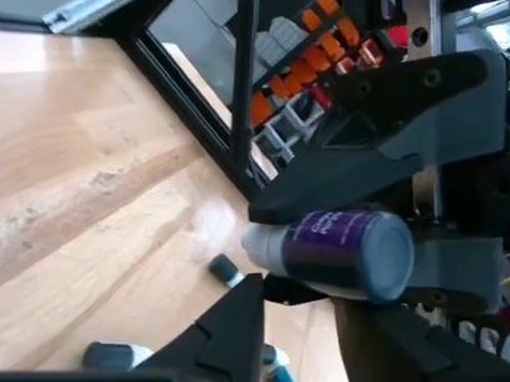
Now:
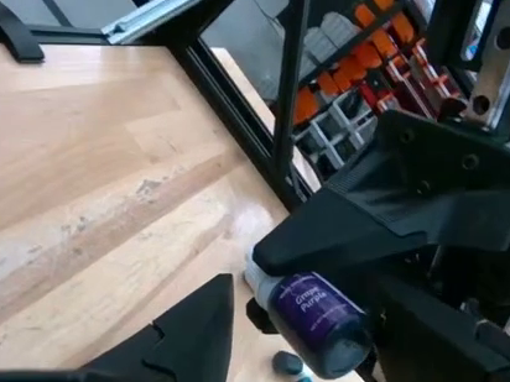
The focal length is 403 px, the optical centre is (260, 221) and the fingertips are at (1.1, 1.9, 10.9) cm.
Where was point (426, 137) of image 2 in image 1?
[381, 82]
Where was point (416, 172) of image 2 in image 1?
[383, 117]
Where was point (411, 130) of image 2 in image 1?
[366, 81]
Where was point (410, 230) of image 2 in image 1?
[402, 153]
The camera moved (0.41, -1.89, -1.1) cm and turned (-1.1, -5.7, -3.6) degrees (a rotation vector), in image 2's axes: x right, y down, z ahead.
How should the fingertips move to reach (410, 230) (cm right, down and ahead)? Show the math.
Same point in image 1: (402, 153)
Lens distortion: small
With the camera's turn undone = (402, 153) rotated by (1.1, 5.7, 3.6) degrees = (454, 153)
Shift in y = 153 - 230 = -77 px
Pixels from centre = 153 - 221 = -68 px
Depth = (focal length * move down - pixels from centre * move ahead) / shift = (403 * (-1.89) - (-68) * (-1.1)) / (-77) = (-761.67 - 74.8) / (-77) = -836.47 / (-77) = 10.9 cm
Right of the camera = (x - centre x) * depth / focal length = (410 - 260) * 10.9 / 403 = 4.1 cm
Down from the camera = (y - centre y) * depth / focal length = (230 - 221) * 10.9 / 403 = 0.2 cm
Offset = (right, down, depth) - fingertips = (4.1, 0.2, 10.9) - (1.1, 1.9, 10.9) = (3.0, -1.7, 0.0) cm
Between the fingers? maybe
